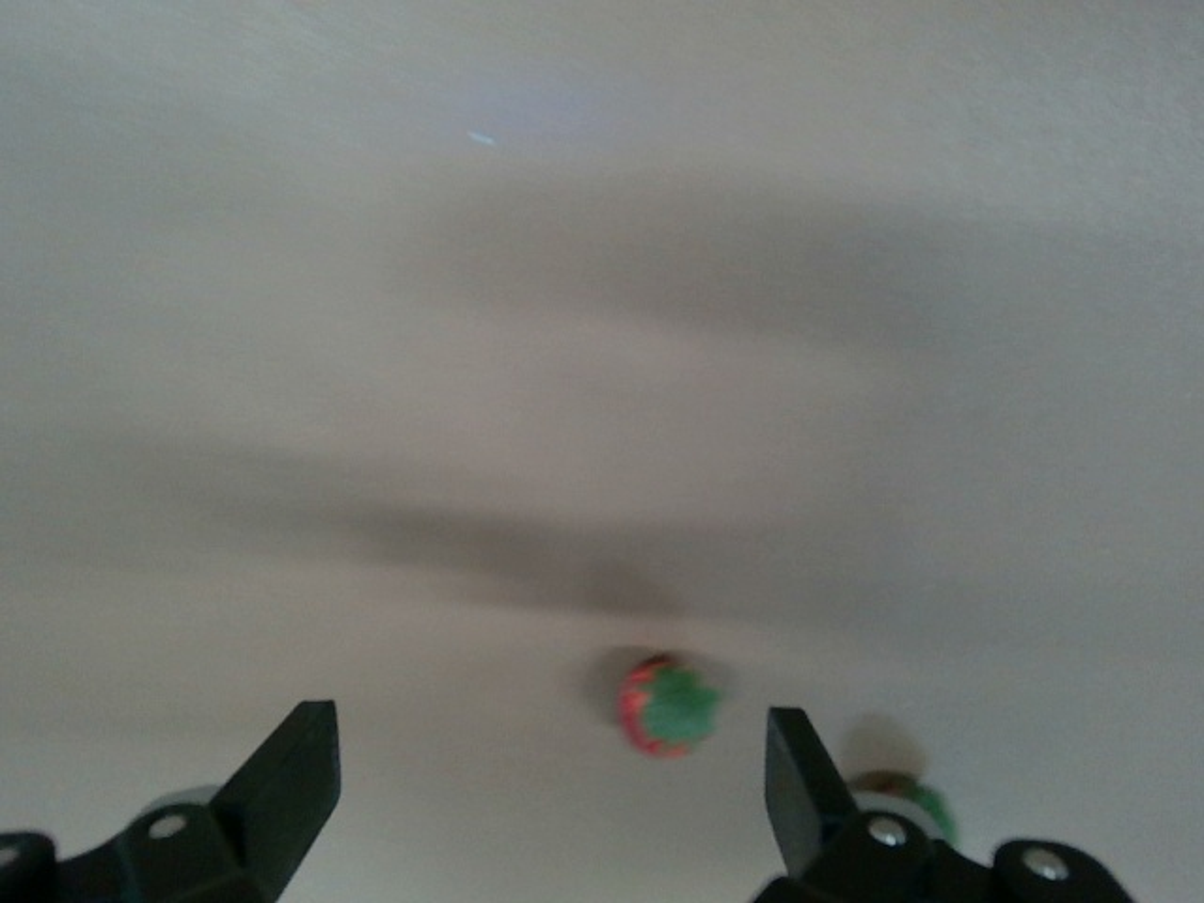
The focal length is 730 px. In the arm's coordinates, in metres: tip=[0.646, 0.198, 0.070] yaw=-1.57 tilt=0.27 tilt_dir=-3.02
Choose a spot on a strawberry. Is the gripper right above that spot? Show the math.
Strawberry: at (670, 708)
Spot straight below the gripper: (562, 552)
Error right in the image ≈ 0.033 m
Error up in the image ≈ -0.046 m
Image right, in the arm's axes = (cos(yaw), sin(yaw)) = (cos(-1.57), sin(-1.57)) = (0.001, -1.000)
Image up, in the arm's axes = (-sin(yaw), cos(yaw)) = (1.000, 0.001)
Move = error right · image right + error up · image up = 0.033 · (0.001, -1.000) + (-0.046) · (1.000, 0.001) = (-0.046, -0.033) m
New position = tip + move = (0.646, 0.198) + (-0.046, -0.033) = (0.600, 0.165) m
Distance to move = √((-0.046)² + (-0.033)²) = 0.057 m
Lined up (within 0.02 m)? 0.057 ≥ 0.02, so no
